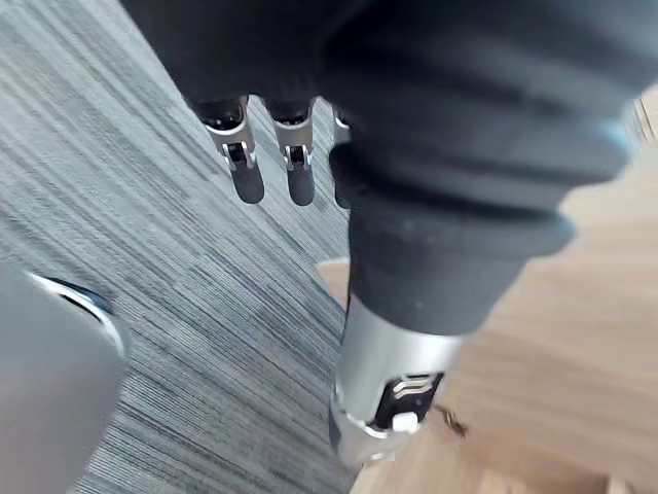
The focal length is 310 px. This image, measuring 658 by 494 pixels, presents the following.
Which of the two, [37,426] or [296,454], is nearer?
[37,426]

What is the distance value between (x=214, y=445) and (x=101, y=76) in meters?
0.673

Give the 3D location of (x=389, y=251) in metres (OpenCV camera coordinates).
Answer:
(0.010, -0.001, 0.059)

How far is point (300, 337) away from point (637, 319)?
1.842 ft

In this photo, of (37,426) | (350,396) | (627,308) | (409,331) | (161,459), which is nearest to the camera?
(409,331)

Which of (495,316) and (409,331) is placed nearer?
(409,331)

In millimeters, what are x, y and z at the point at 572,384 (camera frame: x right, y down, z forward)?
(274, 150, 365)

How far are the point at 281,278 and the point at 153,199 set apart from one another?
0.283 m

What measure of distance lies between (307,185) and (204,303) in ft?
1.585

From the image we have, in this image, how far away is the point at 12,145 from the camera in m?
0.450

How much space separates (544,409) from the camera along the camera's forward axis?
1.393 ft

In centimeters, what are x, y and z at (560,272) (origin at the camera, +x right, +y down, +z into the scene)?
(20.7, 1.5, 28.9)

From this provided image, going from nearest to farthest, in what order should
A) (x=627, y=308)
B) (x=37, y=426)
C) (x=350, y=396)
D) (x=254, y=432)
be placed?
(x=350, y=396) < (x=37, y=426) < (x=627, y=308) < (x=254, y=432)

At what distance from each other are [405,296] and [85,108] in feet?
2.185

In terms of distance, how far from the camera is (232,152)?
0.132 metres

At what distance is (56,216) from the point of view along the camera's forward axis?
1.549 feet

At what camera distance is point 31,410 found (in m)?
0.140

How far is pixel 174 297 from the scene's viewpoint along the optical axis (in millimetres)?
556

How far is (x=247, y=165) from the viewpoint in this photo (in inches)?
5.83

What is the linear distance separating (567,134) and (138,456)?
66.9cm

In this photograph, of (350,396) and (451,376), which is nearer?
(350,396)

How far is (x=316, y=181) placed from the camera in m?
0.767

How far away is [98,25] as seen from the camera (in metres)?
0.532
